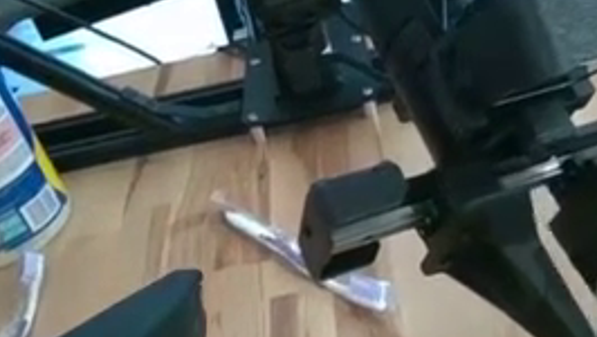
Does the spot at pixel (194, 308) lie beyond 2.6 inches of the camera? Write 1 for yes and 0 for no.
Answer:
1
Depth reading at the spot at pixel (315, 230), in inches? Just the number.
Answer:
10.0
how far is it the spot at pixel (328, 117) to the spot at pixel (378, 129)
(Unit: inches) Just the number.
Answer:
2.2
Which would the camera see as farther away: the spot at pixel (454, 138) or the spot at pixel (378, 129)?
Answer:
spot at pixel (378, 129)
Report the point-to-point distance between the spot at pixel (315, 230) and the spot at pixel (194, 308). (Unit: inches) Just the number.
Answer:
6.0
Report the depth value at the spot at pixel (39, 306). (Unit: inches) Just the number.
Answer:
22.3
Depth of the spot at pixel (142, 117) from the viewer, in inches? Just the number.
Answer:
27.3
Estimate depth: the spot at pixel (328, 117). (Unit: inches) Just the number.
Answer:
26.8
